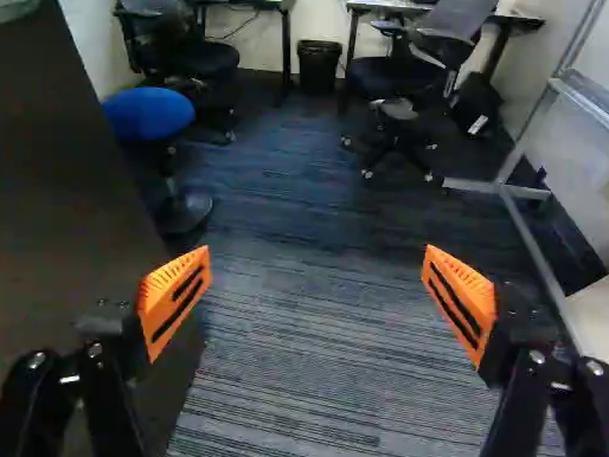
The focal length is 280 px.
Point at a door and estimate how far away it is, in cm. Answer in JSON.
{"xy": [27, 200], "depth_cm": 30.9}
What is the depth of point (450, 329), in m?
0.995
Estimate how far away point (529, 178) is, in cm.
160.7
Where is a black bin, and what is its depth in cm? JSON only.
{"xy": [319, 63], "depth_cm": 236.3}
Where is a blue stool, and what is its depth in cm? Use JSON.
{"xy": [147, 115], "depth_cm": 95.5}
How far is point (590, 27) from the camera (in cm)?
96.1
